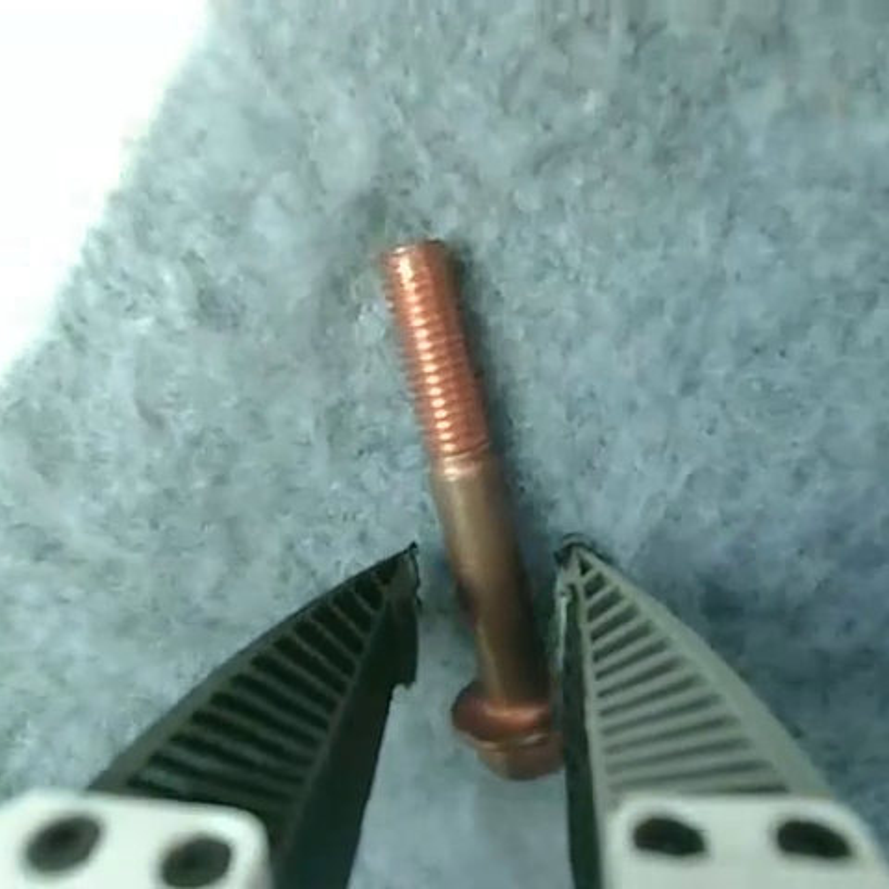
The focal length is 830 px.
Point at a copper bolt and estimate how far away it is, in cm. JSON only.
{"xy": [463, 482], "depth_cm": 11.3}
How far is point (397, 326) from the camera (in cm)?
11.2
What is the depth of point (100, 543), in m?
0.129
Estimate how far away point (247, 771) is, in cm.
8.7
